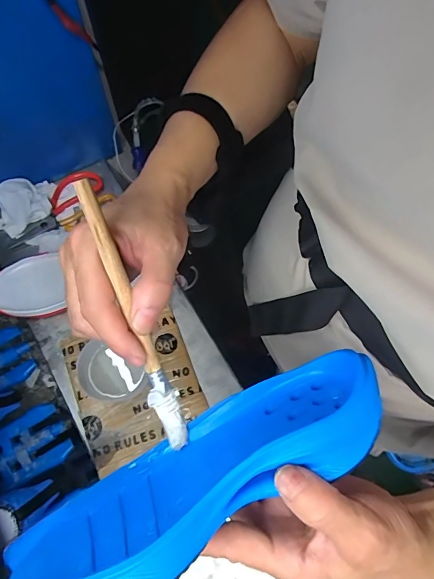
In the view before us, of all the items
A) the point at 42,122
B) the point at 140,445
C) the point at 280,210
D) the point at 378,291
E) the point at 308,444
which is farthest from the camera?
the point at 42,122

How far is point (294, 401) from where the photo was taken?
11.10 inches

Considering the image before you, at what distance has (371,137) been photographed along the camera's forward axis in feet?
0.805

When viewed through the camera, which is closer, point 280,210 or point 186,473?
point 186,473

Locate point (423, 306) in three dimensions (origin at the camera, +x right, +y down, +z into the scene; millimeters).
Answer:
(120, 10, 236)

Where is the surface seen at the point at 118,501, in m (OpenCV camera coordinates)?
(-0.062, 0.134, 0.261)

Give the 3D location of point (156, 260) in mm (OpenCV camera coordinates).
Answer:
(-37, -18, 255)

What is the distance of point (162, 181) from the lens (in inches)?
11.82

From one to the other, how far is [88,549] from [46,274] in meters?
0.510

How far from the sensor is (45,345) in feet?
2.113

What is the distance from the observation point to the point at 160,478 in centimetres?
26.8

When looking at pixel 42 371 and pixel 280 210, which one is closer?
pixel 280 210

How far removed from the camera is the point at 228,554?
23.9 centimetres

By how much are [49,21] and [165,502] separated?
0.578 m

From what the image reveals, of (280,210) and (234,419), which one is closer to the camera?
(234,419)

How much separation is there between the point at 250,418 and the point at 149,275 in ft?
0.399

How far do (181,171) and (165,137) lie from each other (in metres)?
0.039

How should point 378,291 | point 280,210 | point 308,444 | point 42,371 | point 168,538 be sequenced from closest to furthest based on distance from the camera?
point 168,538 < point 308,444 < point 378,291 < point 280,210 < point 42,371

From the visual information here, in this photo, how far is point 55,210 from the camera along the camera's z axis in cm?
71.7

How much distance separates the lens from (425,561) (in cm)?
24.4

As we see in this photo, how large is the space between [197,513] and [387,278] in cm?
17.7

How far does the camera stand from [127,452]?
0.589 m

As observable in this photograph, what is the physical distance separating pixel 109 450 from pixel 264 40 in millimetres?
546
